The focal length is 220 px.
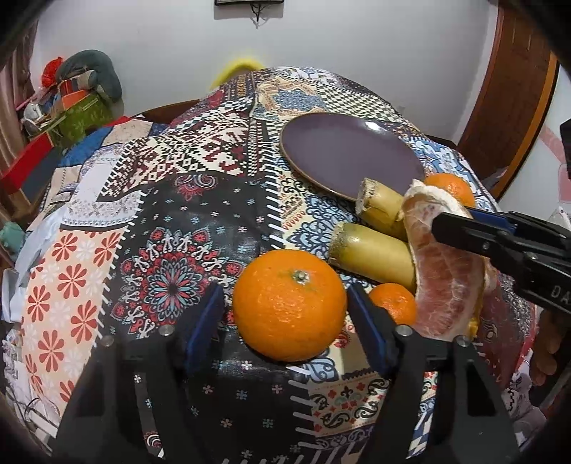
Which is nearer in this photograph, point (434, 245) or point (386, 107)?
point (434, 245)

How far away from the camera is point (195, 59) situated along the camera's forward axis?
97.1 cm

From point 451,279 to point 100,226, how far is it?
324 millimetres

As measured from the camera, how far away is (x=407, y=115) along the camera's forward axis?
4.958 ft

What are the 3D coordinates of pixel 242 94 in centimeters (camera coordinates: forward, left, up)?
(47.6, 11.1, 34.7)

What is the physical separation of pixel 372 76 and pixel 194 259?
172.7 cm

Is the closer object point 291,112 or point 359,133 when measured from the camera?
point 359,133

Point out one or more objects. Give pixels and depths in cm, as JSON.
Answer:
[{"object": "patchwork cloth", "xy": [186, 228], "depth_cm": 15.7}]

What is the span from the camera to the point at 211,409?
0.277ft

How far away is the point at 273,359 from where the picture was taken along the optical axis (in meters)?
0.107

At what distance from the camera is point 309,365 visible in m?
0.105

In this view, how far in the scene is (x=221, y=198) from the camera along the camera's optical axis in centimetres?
19.2

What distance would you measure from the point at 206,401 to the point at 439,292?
0.519ft

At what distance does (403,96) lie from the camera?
4.467 ft

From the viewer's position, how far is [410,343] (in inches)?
2.49

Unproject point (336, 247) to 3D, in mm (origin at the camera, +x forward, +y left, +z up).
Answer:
(149, -35, -12)

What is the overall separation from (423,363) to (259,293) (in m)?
0.075

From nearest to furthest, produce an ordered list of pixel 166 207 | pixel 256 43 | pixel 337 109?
1. pixel 166 207
2. pixel 337 109
3. pixel 256 43
